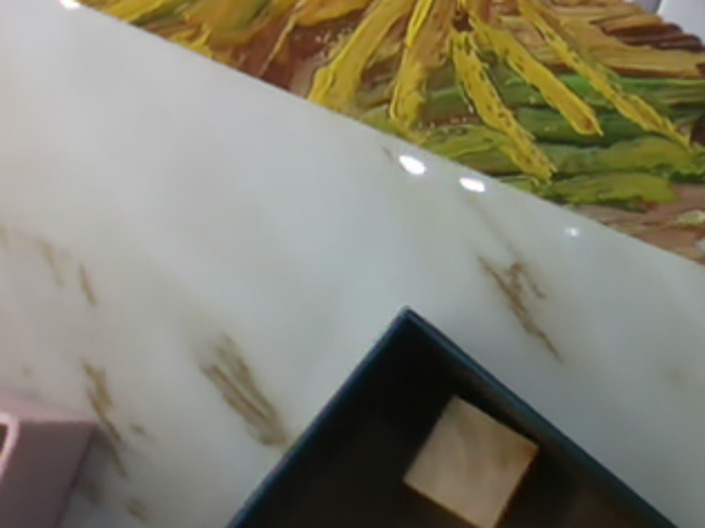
> Please work out how wide the block at x=476, y=455 is. Report lengths in centimeters. Number only.
2.9
> So how far away from us is the block at x=476, y=455 in this picture (centimeters)? Number only.
30.1
